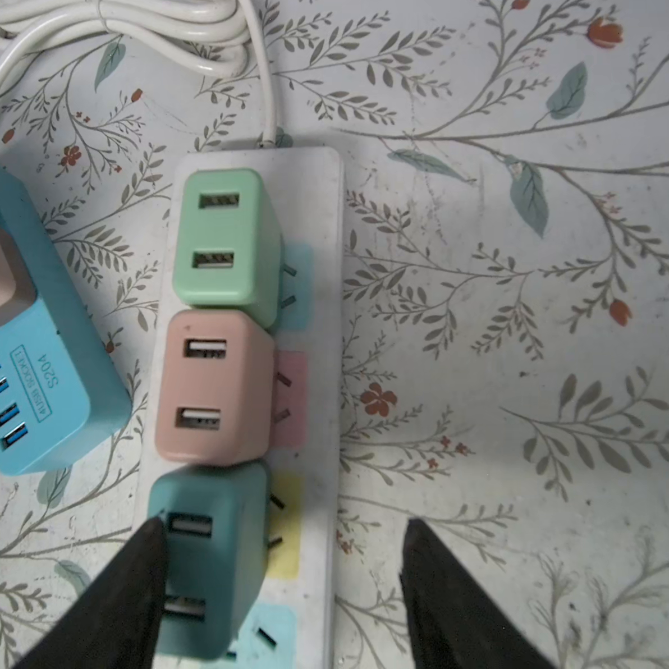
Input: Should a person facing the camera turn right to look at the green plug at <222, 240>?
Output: yes
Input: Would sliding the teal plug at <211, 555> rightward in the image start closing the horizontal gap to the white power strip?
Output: yes
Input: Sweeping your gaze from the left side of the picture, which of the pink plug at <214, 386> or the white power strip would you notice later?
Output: the white power strip
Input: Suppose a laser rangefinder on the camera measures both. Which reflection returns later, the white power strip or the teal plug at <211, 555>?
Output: the white power strip
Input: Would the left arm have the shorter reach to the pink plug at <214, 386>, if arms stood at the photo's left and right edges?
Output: yes
